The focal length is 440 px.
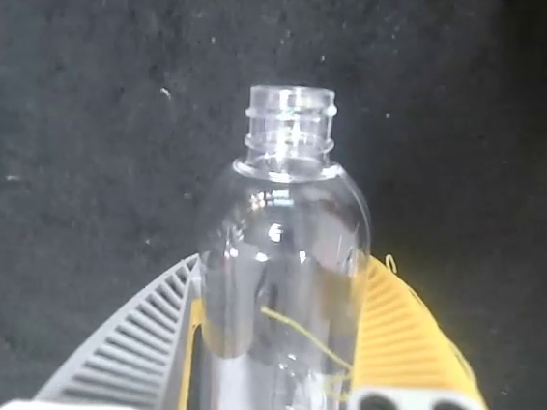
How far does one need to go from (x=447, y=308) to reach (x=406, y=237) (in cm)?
3.1

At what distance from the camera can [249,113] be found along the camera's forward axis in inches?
4.59

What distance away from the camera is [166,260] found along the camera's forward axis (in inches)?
5.51

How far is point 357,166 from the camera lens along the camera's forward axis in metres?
0.13

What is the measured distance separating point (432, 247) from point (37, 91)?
0.12 meters

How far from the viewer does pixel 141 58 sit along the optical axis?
0.12 meters

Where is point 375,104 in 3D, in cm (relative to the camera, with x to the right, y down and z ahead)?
(2.8, -2.7, 12.0)

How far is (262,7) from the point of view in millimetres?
111

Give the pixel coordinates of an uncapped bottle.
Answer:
[284, 201]

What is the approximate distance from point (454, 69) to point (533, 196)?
0.05m

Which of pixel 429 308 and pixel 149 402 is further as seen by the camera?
pixel 429 308

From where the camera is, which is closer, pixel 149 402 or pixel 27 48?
pixel 149 402

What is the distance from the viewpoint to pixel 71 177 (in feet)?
0.42

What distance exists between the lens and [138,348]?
0.09 meters

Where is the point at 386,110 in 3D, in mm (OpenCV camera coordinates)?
(31, -26, 121)

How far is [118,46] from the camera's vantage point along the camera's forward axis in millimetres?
115
